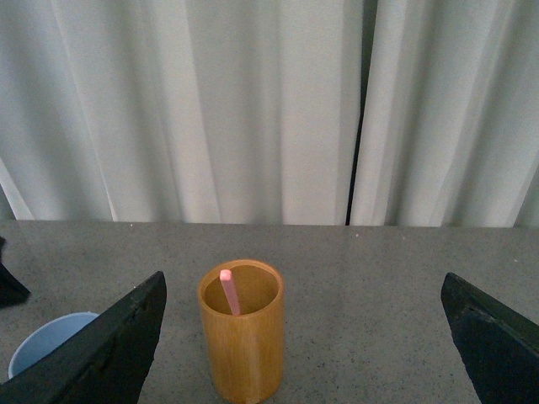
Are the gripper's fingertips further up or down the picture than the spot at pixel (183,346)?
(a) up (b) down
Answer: (a) up
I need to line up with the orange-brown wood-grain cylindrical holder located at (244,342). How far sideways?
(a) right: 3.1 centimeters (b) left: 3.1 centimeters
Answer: (b) left: 3.1 centimeters
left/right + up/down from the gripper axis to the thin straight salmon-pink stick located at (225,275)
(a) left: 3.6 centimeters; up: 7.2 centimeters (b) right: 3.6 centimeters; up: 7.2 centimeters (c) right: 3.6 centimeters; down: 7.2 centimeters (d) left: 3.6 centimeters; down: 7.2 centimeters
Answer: (d) left: 3.6 centimeters; down: 7.2 centimeters
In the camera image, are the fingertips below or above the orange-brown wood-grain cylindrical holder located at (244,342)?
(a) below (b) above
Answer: (b) above
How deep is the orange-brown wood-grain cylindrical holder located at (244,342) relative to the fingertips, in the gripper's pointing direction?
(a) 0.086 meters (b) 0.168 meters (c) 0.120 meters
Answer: (c) 0.120 meters
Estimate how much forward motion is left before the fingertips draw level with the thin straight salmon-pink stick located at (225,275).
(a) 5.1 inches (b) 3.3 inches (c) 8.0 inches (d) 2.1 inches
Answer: (b) 3.3 inches
